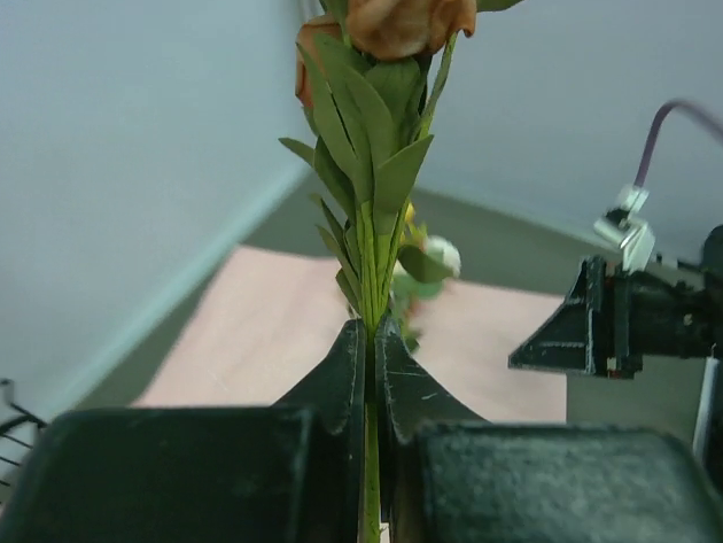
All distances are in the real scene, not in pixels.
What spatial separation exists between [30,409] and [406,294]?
20.92 inches

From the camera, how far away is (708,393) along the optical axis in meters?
0.515

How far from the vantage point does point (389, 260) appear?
0.138 metres

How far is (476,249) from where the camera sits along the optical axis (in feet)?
2.375

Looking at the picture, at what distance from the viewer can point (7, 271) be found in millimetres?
524

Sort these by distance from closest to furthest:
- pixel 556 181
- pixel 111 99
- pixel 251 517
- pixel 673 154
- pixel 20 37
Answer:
pixel 251 517 < pixel 20 37 < pixel 111 99 < pixel 673 154 < pixel 556 181

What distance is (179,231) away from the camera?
71.8cm

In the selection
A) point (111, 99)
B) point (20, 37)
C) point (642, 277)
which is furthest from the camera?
point (111, 99)

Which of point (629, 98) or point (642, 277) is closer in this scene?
point (642, 277)

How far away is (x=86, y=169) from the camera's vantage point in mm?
561

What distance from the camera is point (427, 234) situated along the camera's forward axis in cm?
75.7

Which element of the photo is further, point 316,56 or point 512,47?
point 512,47

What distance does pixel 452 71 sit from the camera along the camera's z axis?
0.705 m

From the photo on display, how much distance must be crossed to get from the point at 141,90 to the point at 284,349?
1.289 feet

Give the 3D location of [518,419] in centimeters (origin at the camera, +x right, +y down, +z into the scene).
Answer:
(1.2, 1.1, 3.3)

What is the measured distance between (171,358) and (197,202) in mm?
252

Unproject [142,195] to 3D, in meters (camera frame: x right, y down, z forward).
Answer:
(-0.311, -0.108, 0.640)

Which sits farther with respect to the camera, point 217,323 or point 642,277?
point 217,323

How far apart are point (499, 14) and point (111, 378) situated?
744mm

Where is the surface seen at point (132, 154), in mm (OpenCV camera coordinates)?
(-308, -158, 606)

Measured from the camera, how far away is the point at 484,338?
61.6 centimetres

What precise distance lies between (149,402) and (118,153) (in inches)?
13.10

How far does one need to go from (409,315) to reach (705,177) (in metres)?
0.459
